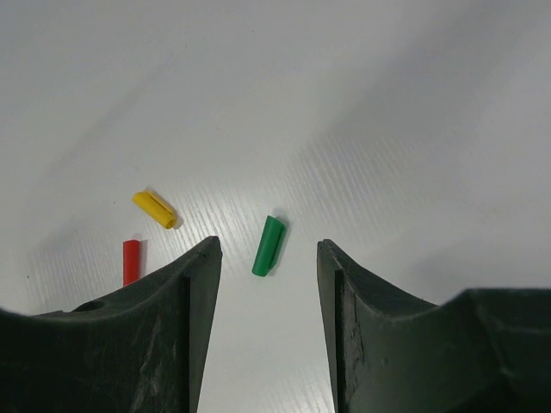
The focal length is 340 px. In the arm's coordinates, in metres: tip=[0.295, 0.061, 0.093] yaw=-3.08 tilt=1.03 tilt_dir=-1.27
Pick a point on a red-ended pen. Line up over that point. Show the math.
Red-ended pen: at (131, 247)
Where the gripper would land: (325, 241)
Offset right in the image ≈ -0.160 m
Offset up in the image ≈ -0.005 m
Image right, in the arm's axes = (cos(yaw), sin(yaw)) = (cos(-3.08), sin(-3.08)) = (-0.998, -0.062)
Image up, in the arm's axes = (-sin(yaw), cos(yaw)) = (0.062, -0.998)
Move = offset right × image right + offset up × image up = -0.160 × (-0.998, -0.062) + (-0.005) × (0.062, -0.998) = (0.159, 0.015) m
Target = tip + move = (0.295, 0.061) + (0.159, 0.015) = (0.454, 0.076) m
Length of the move = √(0.159² + 0.015²) = 0.160 m
Lined up before moving (within 0.02 m)? 0.160 ≥ 0.02, so no
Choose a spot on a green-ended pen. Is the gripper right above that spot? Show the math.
Green-ended pen: at (274, 228)
Where the gripper would land: (325, 241)
Offset right in the image ≈ -0.034 m
Offset up in the image ≈ 0.009 m
Image right, in the arm's axes = (cos(yaw), sin(yaw)) = (cos(-3.08), sin(-3.08)) = (-0.998, -0.062)
Image up, in the arm's axes = (-sin(yaw), cos(yaw)) = (0.062, -0.998)
Move = offset right × image right + offset up × image up = -0.034 × (-0.998, -0.062) + 0.009 × (0.062, -0.998) = (0.034, -0.007) m
Target = tip + move = (0.295, 0.061) + (0.034, -0.007) = (0.329, 0.054) m
Length of the move = √(0.034² + (-0.007)²) = 0.035 m
Lined up (within 0.02 m)? 0.035 ≥ 0.02, so no
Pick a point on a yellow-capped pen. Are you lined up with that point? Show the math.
Yellow-capped pen: at (146, 200)
Where the gripper would land: (325, 241)
Offset right in the image ≈ -0.144 m
Offset up in the image ≈ 0.033 m
Image right, in the arm's axes = (cos(yaw), sin(yaw)) = (cos(-3.08), sin(-3.08)) = (-0.998, -0.062)
Image up, in the arm's axes = (-sin(yaw), cos(yaw)) = (0.062, -0.998)
Move = offset right × image right + offset up × image up = -0.144 × (-0.998, -0.062) + 0.033 × (0.062, -0.998) = (0.146, -0.024) m
Target = tip + move = (0.295, 0.061) + (0.146, -0.024) = (0.441, 0.037) m
Length of the move = √(0.146² + (-0.024)²) = 0.148 m
Lined up (within 0.02 m)? 0.148 ≥ 0.02, so no
